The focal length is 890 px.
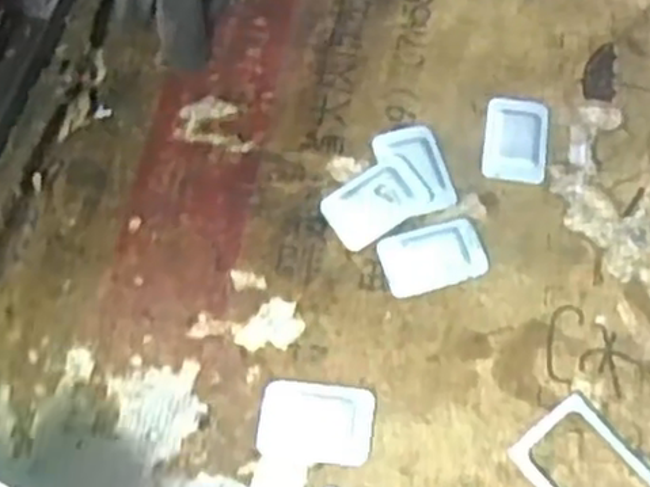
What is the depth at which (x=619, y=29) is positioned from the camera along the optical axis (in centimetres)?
39.6

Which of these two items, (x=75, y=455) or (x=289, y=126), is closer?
(x=75, y=455)

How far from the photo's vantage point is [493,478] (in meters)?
0.319

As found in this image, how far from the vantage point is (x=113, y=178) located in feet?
1.252

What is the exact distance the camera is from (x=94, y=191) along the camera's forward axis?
0.379 m

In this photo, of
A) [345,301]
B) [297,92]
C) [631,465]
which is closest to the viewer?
[631,465]

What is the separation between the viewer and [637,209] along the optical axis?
36.0cm

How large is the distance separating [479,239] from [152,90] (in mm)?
157

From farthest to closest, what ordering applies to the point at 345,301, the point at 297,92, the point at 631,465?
the point at 297,92 → the point at 345,301 → the point at 631,465

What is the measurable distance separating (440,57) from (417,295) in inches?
4.47

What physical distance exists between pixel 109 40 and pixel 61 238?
9.9cm

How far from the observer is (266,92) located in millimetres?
388

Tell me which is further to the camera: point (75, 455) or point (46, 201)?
point (46, 201)

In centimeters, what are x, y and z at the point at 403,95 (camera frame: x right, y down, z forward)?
(3.4, -6.4, 38.5)

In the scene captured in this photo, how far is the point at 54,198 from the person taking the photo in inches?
14.93

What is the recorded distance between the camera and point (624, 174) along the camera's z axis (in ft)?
1.204

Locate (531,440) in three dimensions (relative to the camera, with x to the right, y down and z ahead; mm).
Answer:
(75, 71, 322)

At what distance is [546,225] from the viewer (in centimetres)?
36.0

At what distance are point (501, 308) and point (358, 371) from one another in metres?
0.061

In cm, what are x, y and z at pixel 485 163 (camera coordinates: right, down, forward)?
(6.7, -3.4, 37.0)

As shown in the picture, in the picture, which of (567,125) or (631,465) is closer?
(631,465)

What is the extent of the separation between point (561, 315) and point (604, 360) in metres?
0.023

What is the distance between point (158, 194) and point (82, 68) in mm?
70
